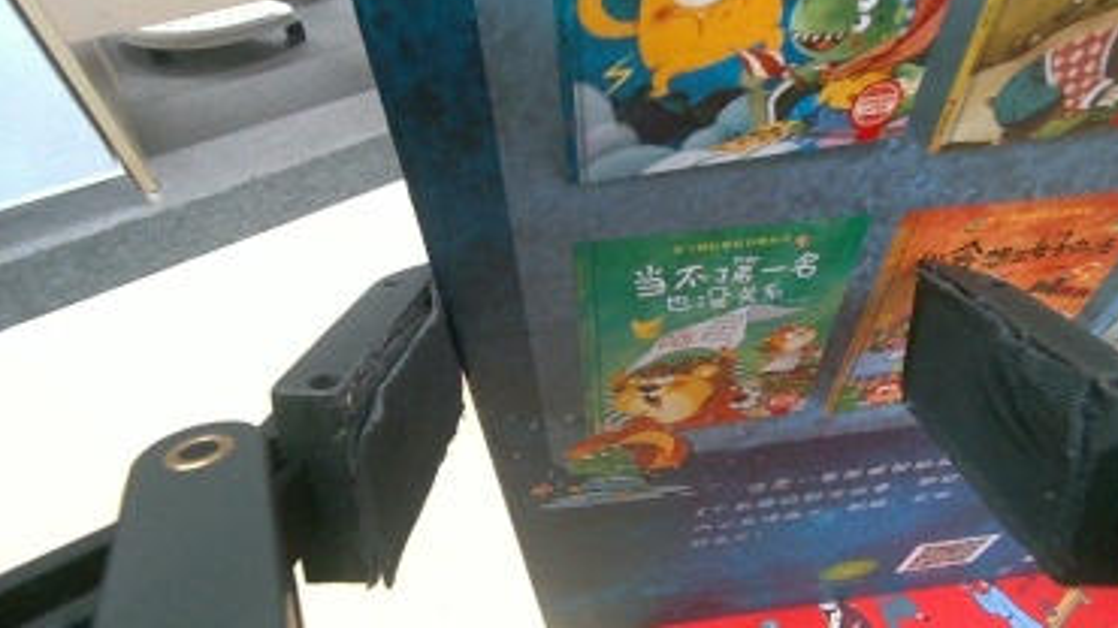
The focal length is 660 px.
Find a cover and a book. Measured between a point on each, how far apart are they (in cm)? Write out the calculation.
Cover: at (753, 16), depth: about 6.5 cm
Book: at (1113, 34), depth: about 7.1 cm
Difference across the image: about 4.1 cm
Depth difference = 7.1 - 6.5 = 0.6 cm
Distance = sqrt(difference across the image^2 + depth difference^2) = sqrt(4.1^2 + 0.6^2) = 4.1 cm
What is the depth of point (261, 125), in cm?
150.6
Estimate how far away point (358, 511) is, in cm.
6.7
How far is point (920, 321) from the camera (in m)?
0.092
